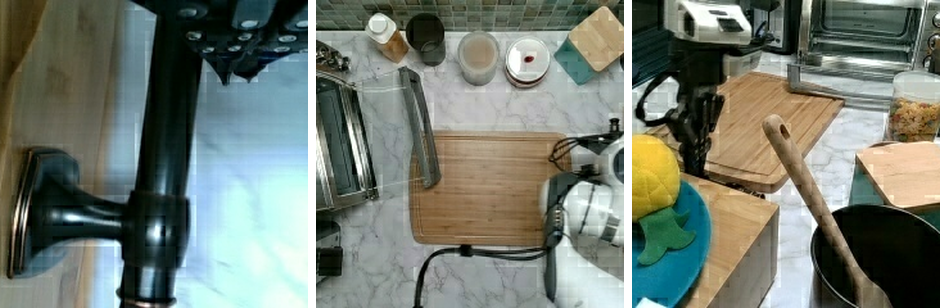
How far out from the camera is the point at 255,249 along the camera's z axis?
214 mm

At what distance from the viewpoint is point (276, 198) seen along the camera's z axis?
0.700 ft

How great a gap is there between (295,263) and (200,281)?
5.1 cm

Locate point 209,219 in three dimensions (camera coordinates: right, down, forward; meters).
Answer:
(0.031, 0.037, 0.220)

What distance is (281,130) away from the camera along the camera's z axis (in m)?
0.214

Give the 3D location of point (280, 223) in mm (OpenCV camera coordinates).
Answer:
(68, 37, 212)

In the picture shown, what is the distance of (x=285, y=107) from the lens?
21.4 centimetres

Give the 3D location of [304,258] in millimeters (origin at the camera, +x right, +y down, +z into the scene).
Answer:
(79, 55, 208)

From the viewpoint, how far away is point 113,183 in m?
0.233

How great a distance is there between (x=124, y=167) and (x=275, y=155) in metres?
0.085

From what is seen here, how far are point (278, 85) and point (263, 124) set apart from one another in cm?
2.3

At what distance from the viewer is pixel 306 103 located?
0.698ft

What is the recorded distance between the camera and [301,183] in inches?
8.32

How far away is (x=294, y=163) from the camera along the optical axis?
0.212 m

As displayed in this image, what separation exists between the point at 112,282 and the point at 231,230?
75mm

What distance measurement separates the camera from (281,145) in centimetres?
21.4

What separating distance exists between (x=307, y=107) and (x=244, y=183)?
0.174 feet

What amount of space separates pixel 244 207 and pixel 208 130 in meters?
0.047
